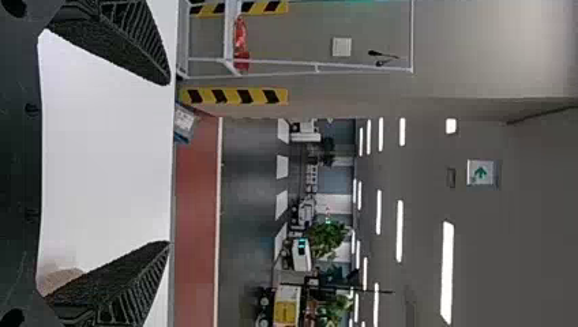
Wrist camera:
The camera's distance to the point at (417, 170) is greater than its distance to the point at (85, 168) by four hundred eighty-four centimetres.
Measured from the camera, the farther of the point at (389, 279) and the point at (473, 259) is the point at (389, 279).
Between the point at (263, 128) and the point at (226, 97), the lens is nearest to the point at (226, 97).
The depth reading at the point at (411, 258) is five hundred forty-one centimetres.
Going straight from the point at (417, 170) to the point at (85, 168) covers five hundred forty-four centimetres.
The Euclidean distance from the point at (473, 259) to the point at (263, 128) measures three hundred sixty-five centimetres.
